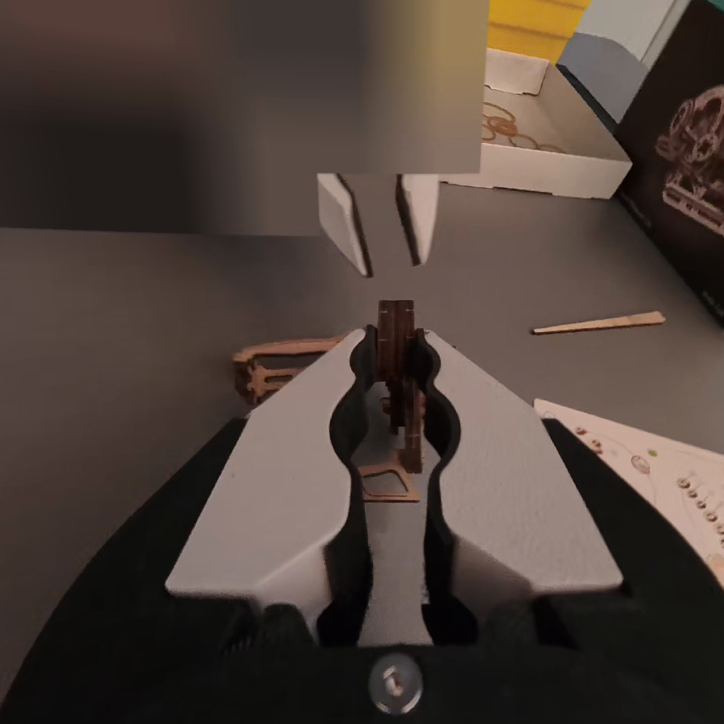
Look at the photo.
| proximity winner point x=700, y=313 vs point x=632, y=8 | Point x=700, y=313. |
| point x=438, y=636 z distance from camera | 16.0 cm. |
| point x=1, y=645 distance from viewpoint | 14.5 cm. |
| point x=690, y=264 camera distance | 31.0 cm. |
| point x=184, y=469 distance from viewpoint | 8.6 cm. |
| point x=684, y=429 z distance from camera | 23.4 cm. |
